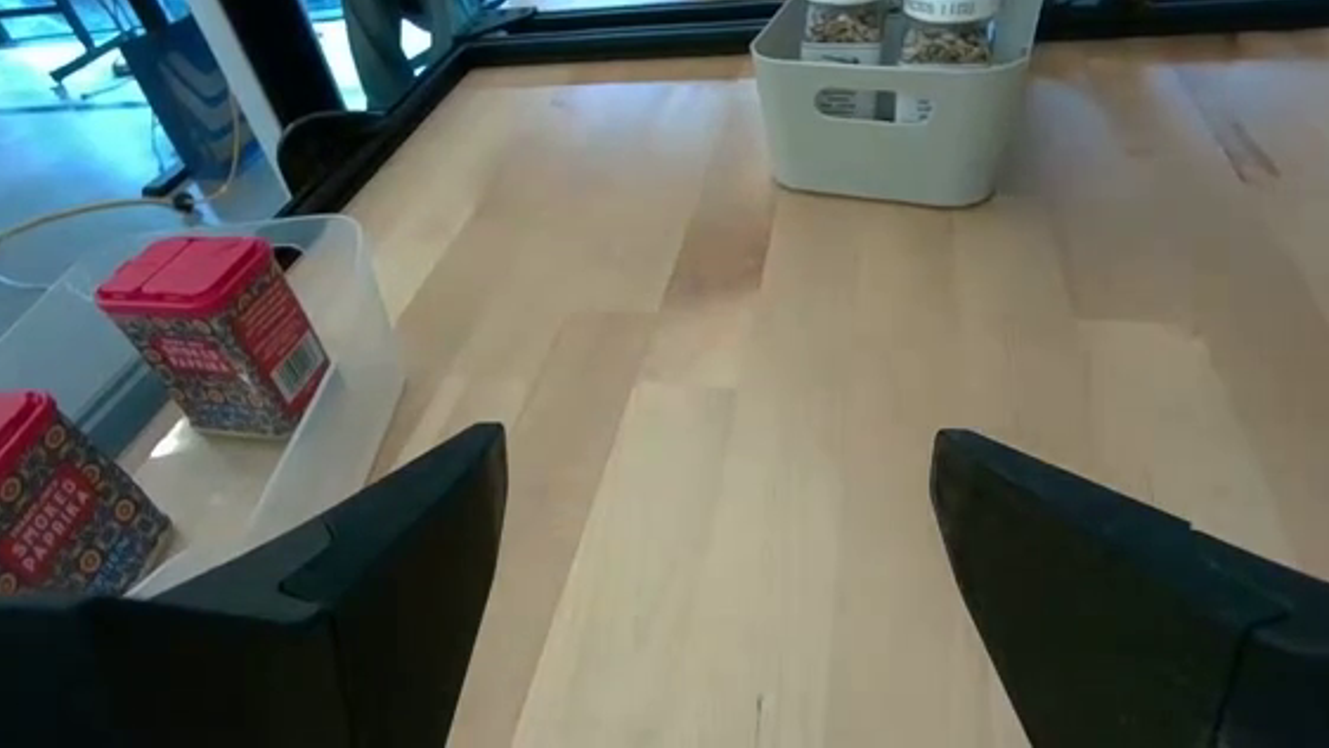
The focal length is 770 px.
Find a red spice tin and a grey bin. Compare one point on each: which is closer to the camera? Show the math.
Red spice tin: at (5, 512), depth: about 25.0 cm
Grey bin: at (864, 157), depth: about 40.5 cm
Depths: 25.0 < 40.5
Answer: red spice tin
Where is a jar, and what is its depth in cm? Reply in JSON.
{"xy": [951, 1], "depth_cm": 34.5}
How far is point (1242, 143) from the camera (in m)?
0.41
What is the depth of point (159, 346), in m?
0.33
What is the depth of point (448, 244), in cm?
45.7
